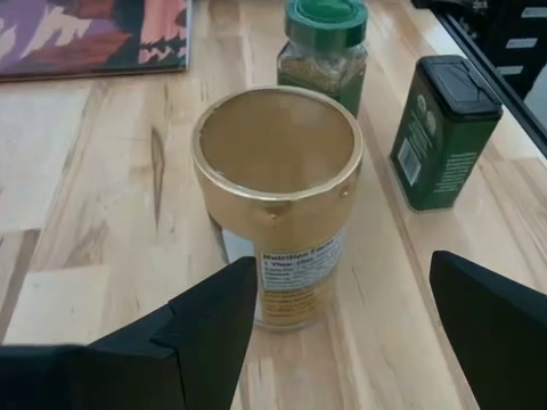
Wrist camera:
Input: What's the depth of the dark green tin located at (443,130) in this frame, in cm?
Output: Approximately 19.3 cm
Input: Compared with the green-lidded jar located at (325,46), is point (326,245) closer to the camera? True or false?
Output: True
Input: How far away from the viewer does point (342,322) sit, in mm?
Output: Approximately 196 mm
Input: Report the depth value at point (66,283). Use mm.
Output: Approximately 218 mm
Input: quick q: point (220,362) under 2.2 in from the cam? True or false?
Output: False
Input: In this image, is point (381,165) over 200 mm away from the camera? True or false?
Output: True
